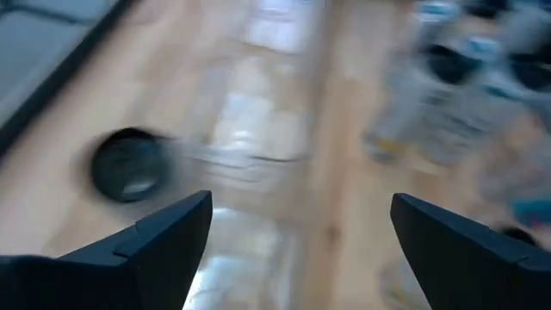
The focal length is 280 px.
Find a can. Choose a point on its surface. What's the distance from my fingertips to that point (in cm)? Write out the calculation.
Where the fingertips would meet: at (304, 206), depth ≈ 11.0 cm
Can: at (436, 73), depth ≈ 26.3 cm
Forward = object depth − fingertip depth = 26.3 − 11.0 = 15.3 cm
Right of the fingertips ≈ 14.1 cm
Down from the fingertips ≈ -9.9 cm
Straight-line distance = √(forward² + right² + down²) = √(15.3² + 14.1² + (-9.9)²) = 23.0 cm
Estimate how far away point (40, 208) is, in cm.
29.7
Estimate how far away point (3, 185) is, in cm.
30.2
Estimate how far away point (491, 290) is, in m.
0.06
